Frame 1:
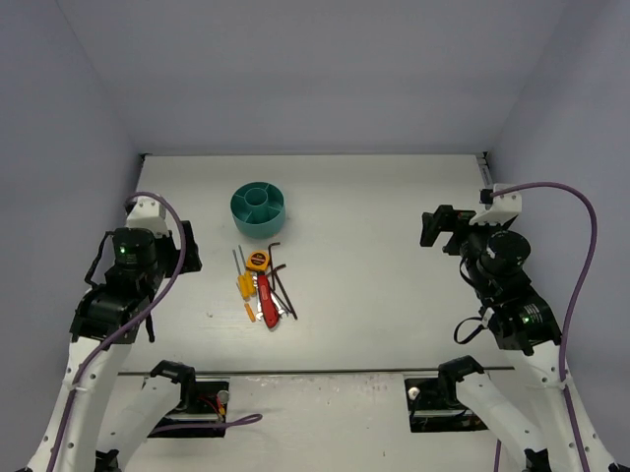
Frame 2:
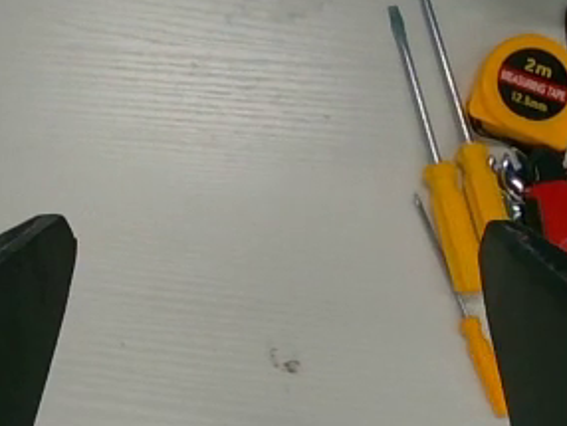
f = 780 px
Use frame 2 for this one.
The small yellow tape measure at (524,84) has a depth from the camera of 39.4 centimeters.
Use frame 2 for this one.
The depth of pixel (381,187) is 40.8 centimeters.
